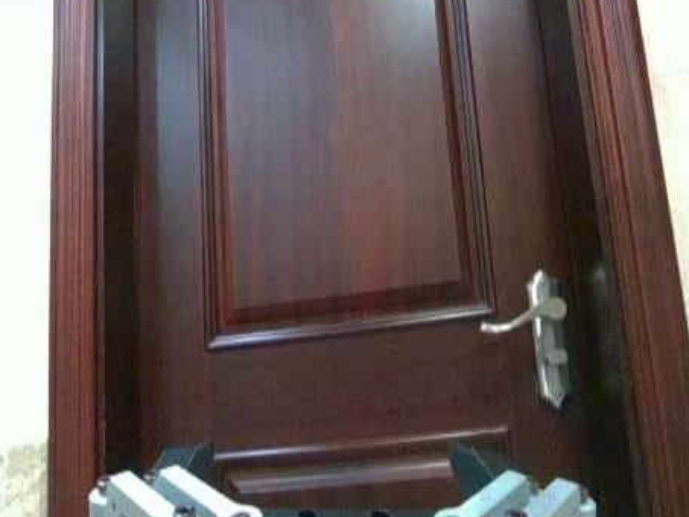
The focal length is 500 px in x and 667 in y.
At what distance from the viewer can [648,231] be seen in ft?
2.182

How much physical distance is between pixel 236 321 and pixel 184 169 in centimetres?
22.4

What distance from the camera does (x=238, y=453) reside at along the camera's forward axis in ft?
2.508

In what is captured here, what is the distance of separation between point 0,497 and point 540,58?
964mm

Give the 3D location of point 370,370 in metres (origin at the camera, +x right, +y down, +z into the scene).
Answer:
(0.039, 0.131, 0.771)

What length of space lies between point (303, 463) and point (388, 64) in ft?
1.673

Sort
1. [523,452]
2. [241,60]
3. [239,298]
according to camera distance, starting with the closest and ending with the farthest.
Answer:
[523,452]
[239,298]
[241,60]

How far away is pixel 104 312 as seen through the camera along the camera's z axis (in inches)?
28.40

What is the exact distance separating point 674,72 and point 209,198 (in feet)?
2.288

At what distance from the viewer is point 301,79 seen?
33.82 inches

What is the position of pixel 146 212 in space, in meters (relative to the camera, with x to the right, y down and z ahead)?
(-0.344, -0.060, 0.841)

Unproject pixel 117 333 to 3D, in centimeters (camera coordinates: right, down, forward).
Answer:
(-35.3, 8.8, 74.5)

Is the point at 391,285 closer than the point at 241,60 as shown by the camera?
Yes

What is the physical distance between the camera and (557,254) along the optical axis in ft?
2.563

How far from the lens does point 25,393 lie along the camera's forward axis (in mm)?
709

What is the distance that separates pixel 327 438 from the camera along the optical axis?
759 millimetres

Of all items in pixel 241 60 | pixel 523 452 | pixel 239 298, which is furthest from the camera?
pixel 241 60

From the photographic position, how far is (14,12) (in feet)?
2.690

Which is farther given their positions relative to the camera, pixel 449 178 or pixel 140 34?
pixel 140 34

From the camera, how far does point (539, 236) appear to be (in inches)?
31.03

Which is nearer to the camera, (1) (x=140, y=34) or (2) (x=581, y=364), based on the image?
(2) (x=581, y=364)

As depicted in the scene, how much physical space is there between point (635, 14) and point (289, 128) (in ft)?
1.677

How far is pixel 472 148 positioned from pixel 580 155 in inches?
6.12
